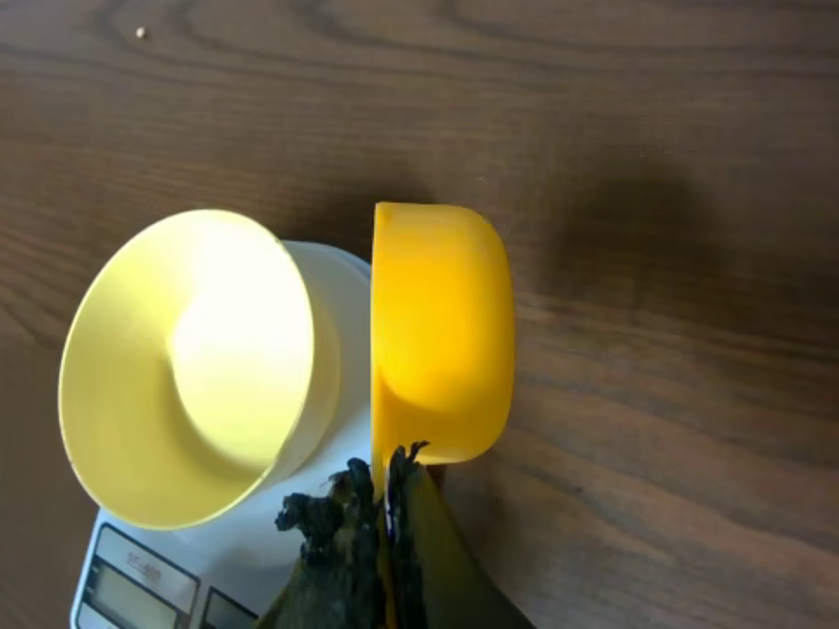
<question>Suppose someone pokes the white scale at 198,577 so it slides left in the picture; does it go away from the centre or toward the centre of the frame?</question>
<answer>away from the centre</answer>
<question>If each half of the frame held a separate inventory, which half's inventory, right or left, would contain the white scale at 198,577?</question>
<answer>left</answer>
